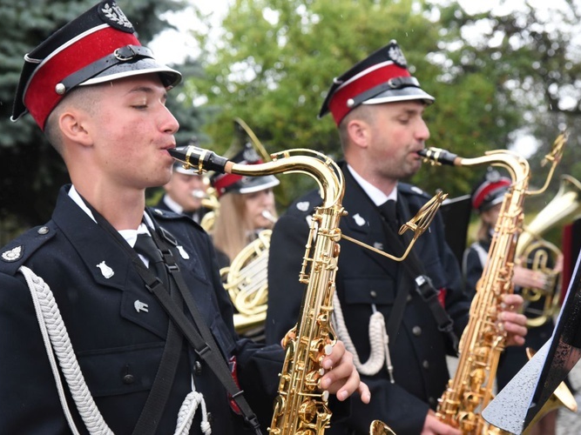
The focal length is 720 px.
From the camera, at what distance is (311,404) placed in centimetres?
289

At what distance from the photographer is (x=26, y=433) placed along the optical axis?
2.34 m

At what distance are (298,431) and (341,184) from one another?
3.31 ft

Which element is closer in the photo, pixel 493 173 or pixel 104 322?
pixel 104 322

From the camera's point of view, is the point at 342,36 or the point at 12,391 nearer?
the point at 12,391

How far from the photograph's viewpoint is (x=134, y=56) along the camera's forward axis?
2.81 meters

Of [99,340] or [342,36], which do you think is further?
[342,36]

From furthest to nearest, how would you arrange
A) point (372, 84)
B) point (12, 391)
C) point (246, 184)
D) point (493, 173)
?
1. point (493, 173)
2. point (246, 184)
3. point (372, 84)
4. point (12, 391)

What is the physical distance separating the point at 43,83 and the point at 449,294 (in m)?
2.75

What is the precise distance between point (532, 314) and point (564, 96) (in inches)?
453

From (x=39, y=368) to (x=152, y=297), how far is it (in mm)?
475

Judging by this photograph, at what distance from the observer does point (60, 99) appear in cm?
282

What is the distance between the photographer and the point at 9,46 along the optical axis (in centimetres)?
785

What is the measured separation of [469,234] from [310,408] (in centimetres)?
1614

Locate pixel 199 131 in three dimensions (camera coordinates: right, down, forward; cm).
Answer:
(-122, -116, 977)

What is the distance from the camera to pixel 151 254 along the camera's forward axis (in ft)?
9.29

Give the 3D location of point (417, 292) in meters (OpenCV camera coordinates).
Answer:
(0.69, 0.41, 3.94)

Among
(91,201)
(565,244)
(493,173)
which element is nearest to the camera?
(91,201)

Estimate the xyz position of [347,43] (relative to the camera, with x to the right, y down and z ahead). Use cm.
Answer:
(149, -452, 1877)

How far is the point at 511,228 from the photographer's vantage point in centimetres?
443

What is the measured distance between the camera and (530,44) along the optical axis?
17.3 meters

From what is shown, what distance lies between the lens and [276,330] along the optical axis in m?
3.65

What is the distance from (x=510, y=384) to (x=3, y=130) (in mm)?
6966
